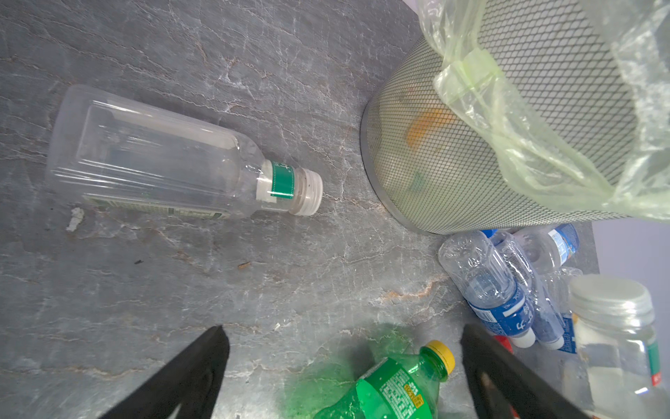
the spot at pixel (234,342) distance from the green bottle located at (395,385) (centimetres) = 14
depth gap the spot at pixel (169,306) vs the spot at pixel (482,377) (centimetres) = 9
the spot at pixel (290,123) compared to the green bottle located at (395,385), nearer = green bottle located at (395,385)
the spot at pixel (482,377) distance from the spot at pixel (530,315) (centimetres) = 28
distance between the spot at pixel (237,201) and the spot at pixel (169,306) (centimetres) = 9
